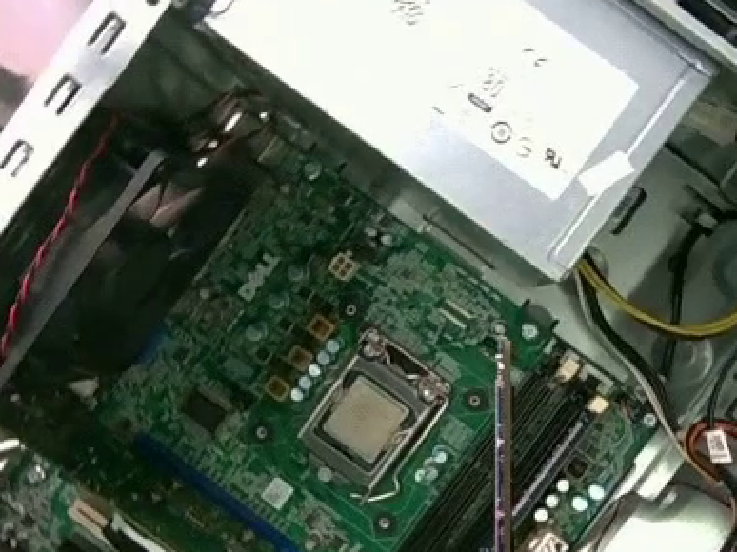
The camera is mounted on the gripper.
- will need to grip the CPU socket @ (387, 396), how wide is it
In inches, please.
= 2.0
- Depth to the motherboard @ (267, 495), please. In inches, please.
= 14.6
